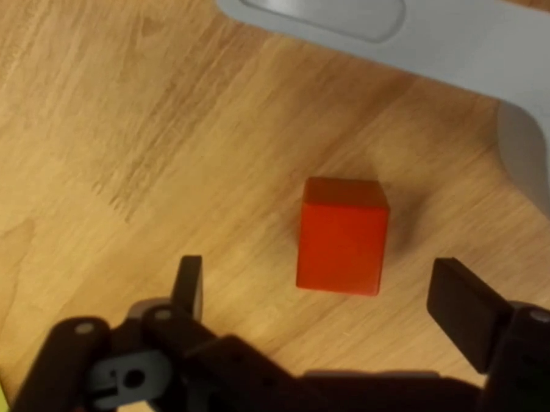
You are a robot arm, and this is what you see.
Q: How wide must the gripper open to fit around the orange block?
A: 2.7cm
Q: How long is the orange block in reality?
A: 4.3cm
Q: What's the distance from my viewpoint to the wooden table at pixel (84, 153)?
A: 19.2cm
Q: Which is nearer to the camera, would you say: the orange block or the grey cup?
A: the grey cup
